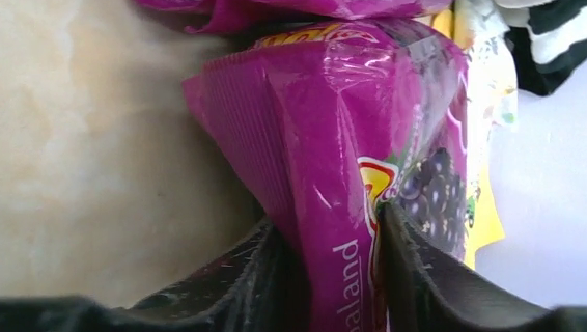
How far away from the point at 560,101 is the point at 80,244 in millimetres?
688

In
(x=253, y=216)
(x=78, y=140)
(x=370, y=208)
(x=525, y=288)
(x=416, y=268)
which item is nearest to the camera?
(x=416, y=268)

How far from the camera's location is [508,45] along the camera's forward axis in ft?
1.746

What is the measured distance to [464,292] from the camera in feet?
0.251

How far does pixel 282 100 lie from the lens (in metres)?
0.103

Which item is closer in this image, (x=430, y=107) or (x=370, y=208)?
(x=370, y=208)

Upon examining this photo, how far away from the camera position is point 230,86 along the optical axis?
11.5 cm

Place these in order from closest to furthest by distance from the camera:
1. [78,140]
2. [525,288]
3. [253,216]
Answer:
[78,140] < [253,216] < [525,288]

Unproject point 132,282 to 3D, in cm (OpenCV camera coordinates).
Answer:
(-5.2, 3.8, 15.6)

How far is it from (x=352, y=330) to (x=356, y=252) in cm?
2.0

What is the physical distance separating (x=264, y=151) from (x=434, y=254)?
4.7cm

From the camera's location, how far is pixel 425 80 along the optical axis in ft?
0.451

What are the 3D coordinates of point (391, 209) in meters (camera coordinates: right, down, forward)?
(0.028, 0.012, 0.125)

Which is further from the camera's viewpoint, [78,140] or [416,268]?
[78,140]

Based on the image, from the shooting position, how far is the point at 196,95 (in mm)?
138

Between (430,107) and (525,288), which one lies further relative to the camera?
(525,288)

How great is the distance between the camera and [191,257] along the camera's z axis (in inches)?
6.95

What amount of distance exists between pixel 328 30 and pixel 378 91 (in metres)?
0.024

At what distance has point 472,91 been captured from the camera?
43.7 centimetres

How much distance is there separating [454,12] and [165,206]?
349mm

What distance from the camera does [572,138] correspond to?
2.038 feet

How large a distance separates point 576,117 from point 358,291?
25.99 inches

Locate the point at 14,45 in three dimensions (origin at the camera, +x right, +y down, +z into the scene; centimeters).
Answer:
(-6.8, -3.0, 11.7)
